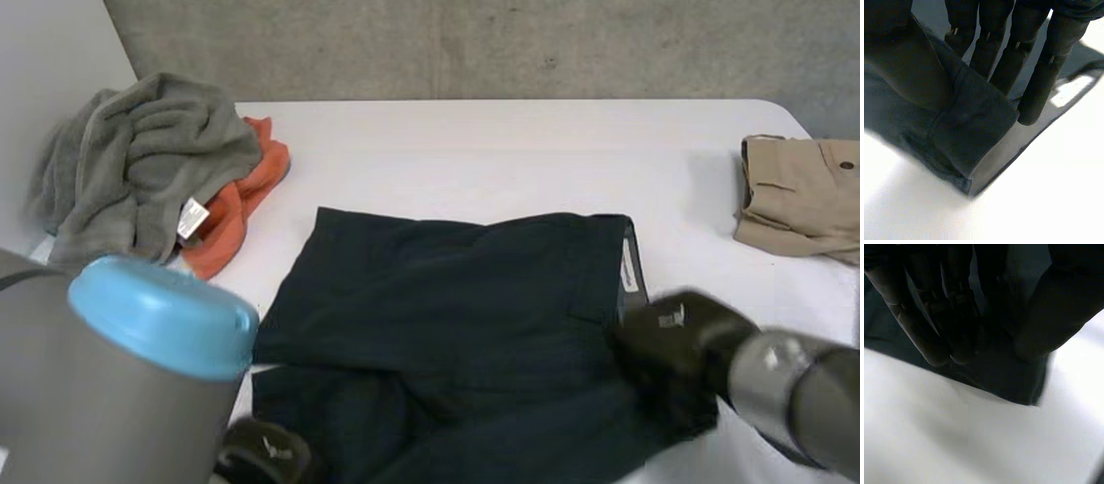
Prompt: Which sits in front relative to the camera, point [918, 169] or point [1046, 118]?
Response: Point [918, 169].

Prompt: Which sits in front relative to the camera, point [1033, 153] or point [941, 188]?
Response: Point [941, 188].

Prompt: Which sits in front relative to the camera, point [978, 197] or point [1055, 124]?
Response: Point [978, 197].

Prompt: Point [1067, 111] — depth?
Response: 296mm.

